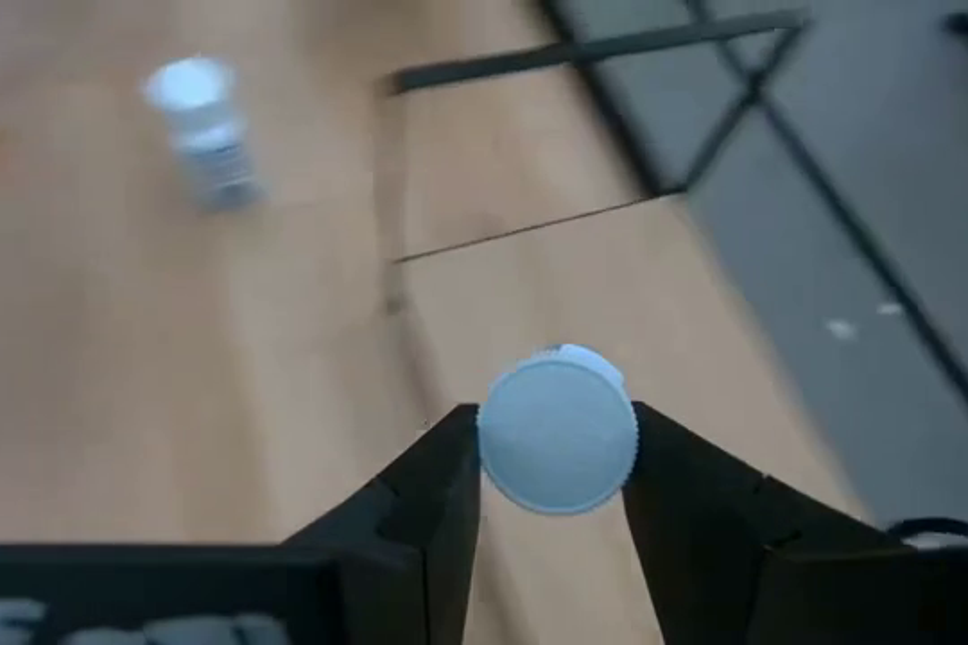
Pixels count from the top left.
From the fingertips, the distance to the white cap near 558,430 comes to 1.6 centimeters.
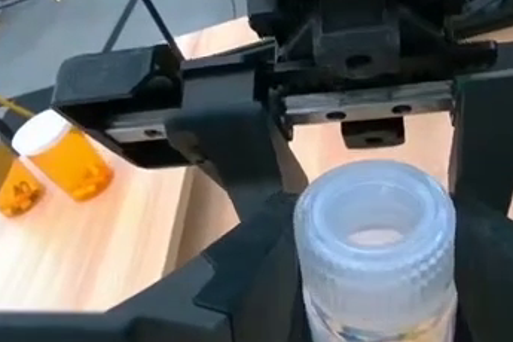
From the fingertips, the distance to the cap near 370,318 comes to 2.3 centimeters.
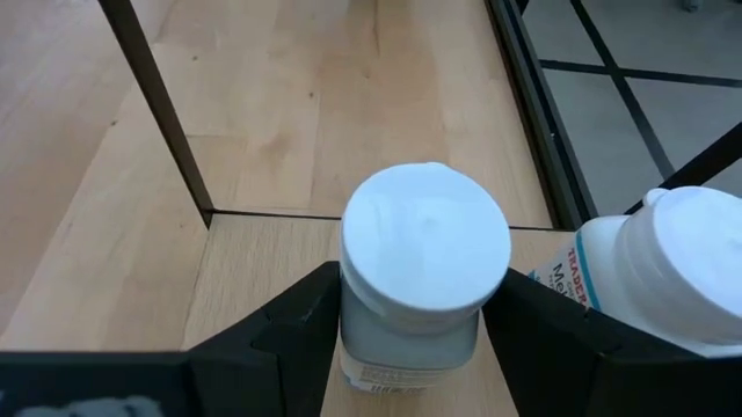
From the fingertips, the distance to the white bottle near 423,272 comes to 3.1 centimeters.
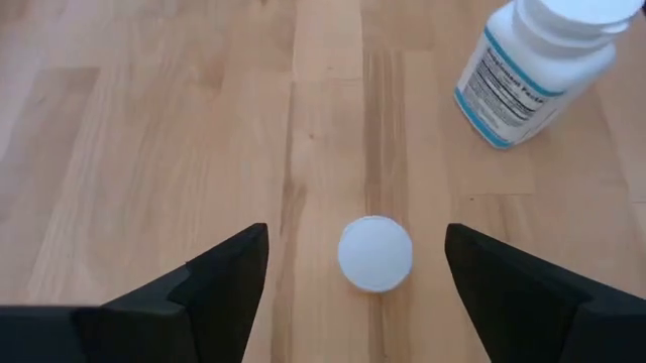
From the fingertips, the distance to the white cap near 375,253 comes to 0.8 centimeters.
